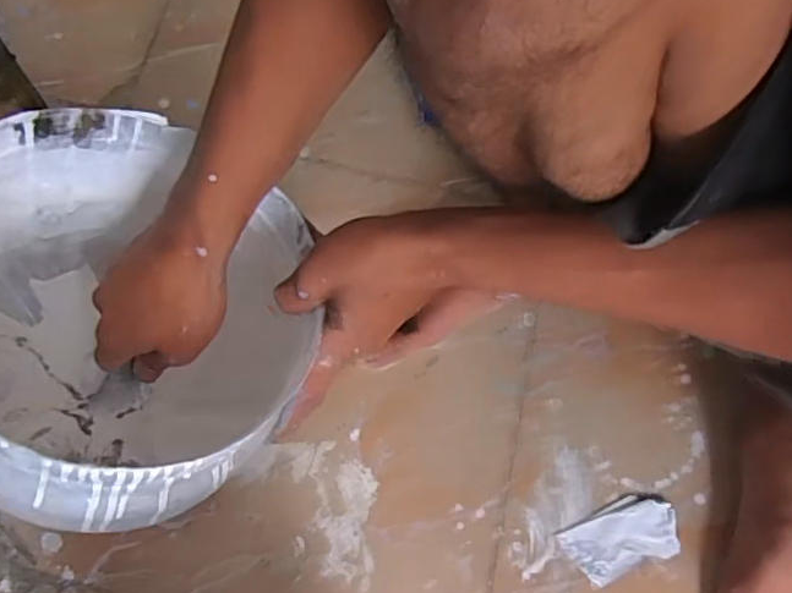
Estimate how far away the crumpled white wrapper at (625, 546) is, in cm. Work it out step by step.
Edges: (561, 553), (673, 505)
Actual size ≈ 9.2 cm
Size in the image = √((673 − 561)² + (553 − 505)²) = 122 px
Focal length ≈ 710 px
Distance from the camera = focal length × actual size / size in the image = 710 × 9.2 / 122 = 53.5 cm
